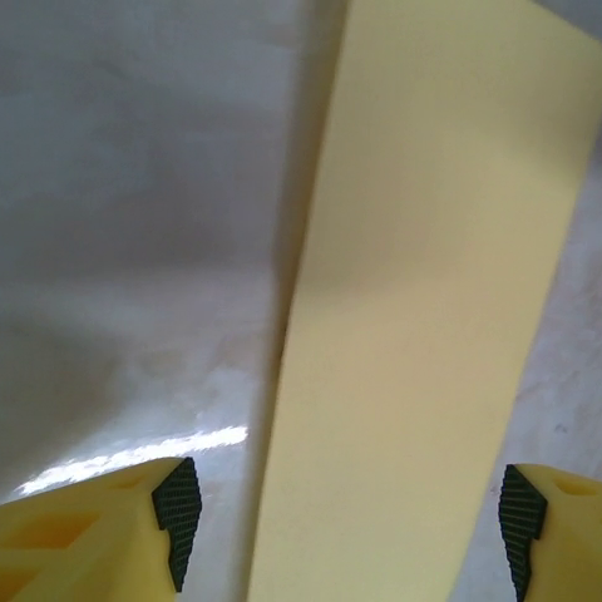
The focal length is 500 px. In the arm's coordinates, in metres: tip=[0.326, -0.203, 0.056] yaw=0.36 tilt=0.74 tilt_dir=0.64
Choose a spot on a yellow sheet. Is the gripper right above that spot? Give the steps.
Yellow sheet: pixel (468, 105)
Going straight down, the gripper lands at: (240, 407)
Error right in the picture ≈ 0.078 m
Error up in the picture ≈ 0.077 m
Picture right, in the arm's axes = (cos(yaw), sin(yaw)) = (cos(0.36), sin(0.36)) = (0.936, 0.352)
Picture up, in the arm's axes = (-sin(yaw), cos(yaw)) = (-0.352, 0.936)
Move = error right * picture right + error up * picture up = 0.078 * (0.936, 0.352) + 0.077 * (-0.352, 0.936) = (0.046, 0.100) m
Goal = tip + move = (0.326, -0.203) + (0.046, 0.100) = (0.372, -0.103) m
Length of the move = sqrt(0.046^2 + 0.100^2) = 0.110 m
Lined up (within 0.02 m)? 0.110 >= 0.02, so no
